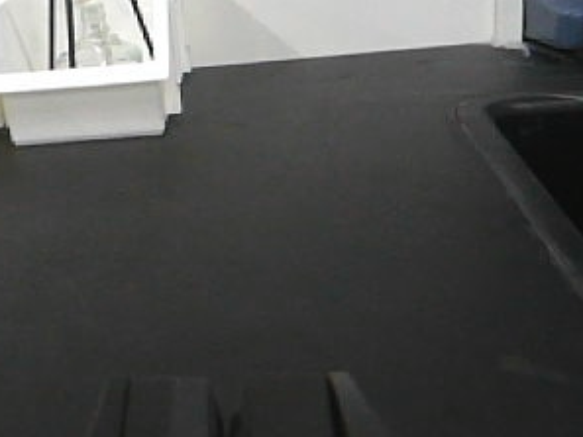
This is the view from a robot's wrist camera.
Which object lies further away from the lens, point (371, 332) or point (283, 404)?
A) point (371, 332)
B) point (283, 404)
A)
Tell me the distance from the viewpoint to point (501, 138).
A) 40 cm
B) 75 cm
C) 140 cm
B)
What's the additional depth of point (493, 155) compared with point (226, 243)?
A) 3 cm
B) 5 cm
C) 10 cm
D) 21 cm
C)
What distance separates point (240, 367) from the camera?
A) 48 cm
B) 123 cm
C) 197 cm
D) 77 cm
A)
